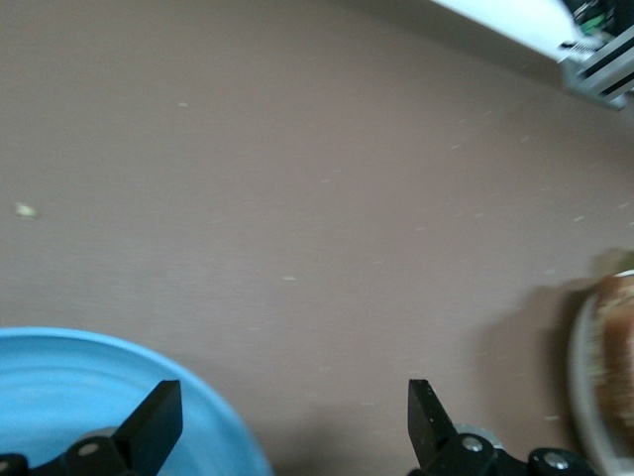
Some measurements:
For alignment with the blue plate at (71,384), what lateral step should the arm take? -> 90 millimeters left
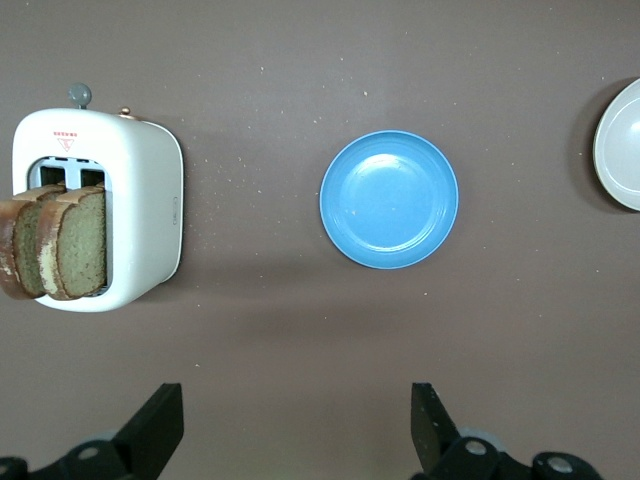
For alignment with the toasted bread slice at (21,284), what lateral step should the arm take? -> 270 millimeters left
